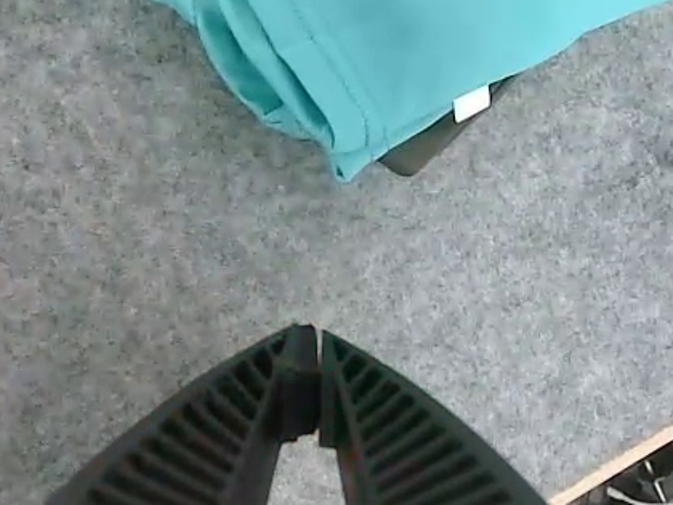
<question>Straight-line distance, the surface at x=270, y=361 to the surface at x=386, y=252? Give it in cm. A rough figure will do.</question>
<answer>15 cm</answer>
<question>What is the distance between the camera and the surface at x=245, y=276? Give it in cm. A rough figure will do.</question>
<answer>26 cm</answer>
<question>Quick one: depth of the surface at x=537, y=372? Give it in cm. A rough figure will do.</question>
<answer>29 cm</answer>
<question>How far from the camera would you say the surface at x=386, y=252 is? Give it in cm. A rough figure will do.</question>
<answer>27 cm</answer>
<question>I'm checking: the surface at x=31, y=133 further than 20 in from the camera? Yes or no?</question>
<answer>no</answer>
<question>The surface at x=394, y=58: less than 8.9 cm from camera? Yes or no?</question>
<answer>no</answer>
